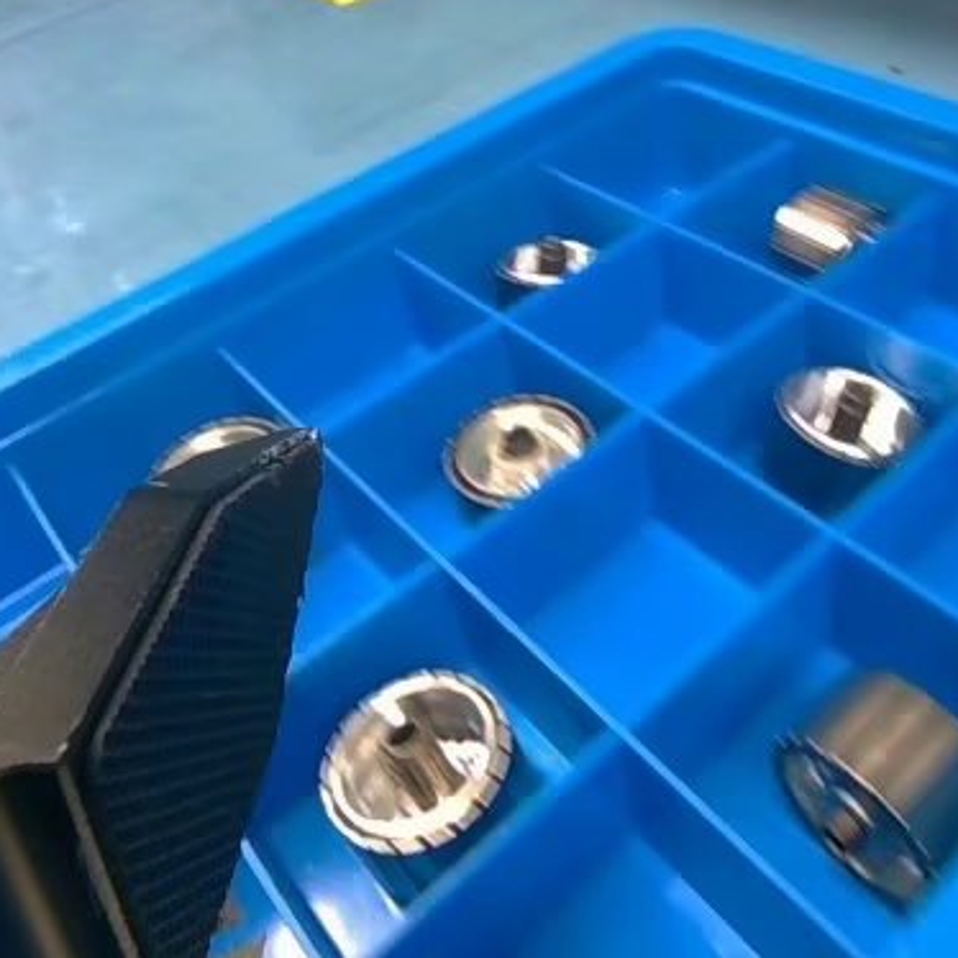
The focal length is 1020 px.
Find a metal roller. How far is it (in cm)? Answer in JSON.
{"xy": [884, 774], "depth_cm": 16.2}
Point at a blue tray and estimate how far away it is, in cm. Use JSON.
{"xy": [664, 608], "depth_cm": 22.9}
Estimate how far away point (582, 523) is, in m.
0.23
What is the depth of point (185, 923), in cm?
6.9
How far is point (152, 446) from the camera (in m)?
0.26
